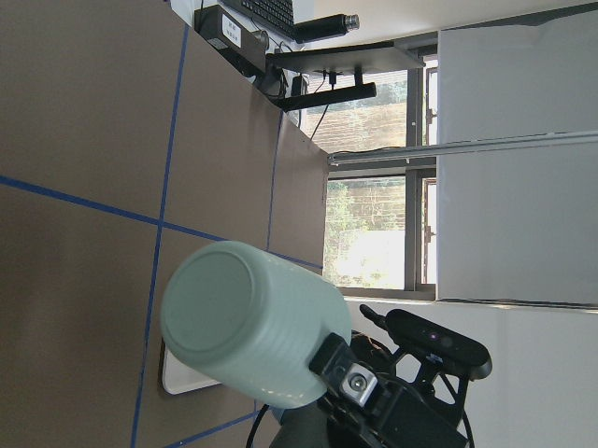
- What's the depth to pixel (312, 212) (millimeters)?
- It's about 1411mm away.
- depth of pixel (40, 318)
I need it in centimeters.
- Close to 57.3cm.
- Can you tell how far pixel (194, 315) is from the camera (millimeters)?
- Looks like 243mm.
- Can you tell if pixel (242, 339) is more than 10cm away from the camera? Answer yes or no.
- yes
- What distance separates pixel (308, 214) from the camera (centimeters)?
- Estimated at 138.7cm.
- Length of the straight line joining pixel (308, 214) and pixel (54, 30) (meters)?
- Around 0.905m, point to point.
